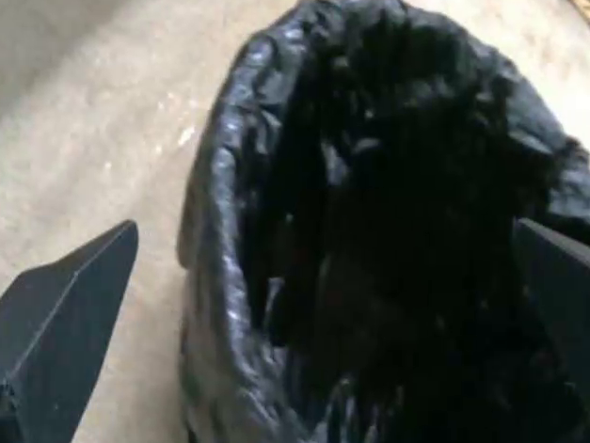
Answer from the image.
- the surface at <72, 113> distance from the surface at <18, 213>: 10.1cm
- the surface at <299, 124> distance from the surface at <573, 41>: 91.2cm
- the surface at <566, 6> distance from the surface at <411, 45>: 92.0cm
